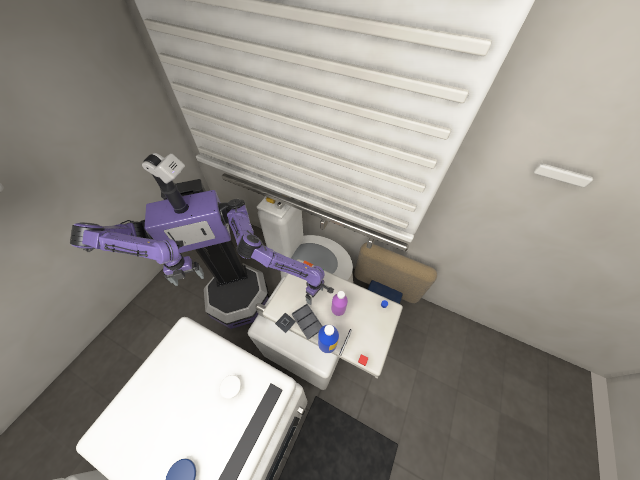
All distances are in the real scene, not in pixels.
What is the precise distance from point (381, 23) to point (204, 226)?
1.085 metres

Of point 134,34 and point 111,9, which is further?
point 134,34

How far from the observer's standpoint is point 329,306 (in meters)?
1.450

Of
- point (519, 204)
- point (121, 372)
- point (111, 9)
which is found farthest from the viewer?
point (121, 372)

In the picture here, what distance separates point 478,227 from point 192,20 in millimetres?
1695

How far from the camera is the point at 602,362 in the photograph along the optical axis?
1.886 m

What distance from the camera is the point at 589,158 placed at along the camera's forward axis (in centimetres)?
103.9

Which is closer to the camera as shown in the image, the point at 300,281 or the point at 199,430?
the point at 199,430

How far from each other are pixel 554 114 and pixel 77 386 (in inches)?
126.86

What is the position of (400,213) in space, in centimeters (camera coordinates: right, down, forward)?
(39.3, -12.9, 128.0)

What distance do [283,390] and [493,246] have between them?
141.2 cm

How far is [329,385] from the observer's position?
1.950 meters

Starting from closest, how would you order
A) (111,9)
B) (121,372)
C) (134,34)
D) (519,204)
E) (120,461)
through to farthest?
(120,461) → (519,204) → (111,9) → (134,34) → (121,372)

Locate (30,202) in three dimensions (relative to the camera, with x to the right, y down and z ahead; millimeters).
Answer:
(-1595, -207, 1446)

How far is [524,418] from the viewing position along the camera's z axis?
184.6cm

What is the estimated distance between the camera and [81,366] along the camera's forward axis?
2.005 metres

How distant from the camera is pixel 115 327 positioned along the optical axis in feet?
7.140

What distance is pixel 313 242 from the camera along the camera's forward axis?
2.079 metres

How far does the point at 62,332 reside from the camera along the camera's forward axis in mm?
1873

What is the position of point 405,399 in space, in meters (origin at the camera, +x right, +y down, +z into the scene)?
(0.620, 1.157, 1.904)

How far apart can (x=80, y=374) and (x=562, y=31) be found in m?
3.270

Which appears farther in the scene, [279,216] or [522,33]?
[279,216]

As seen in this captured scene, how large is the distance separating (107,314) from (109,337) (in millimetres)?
185
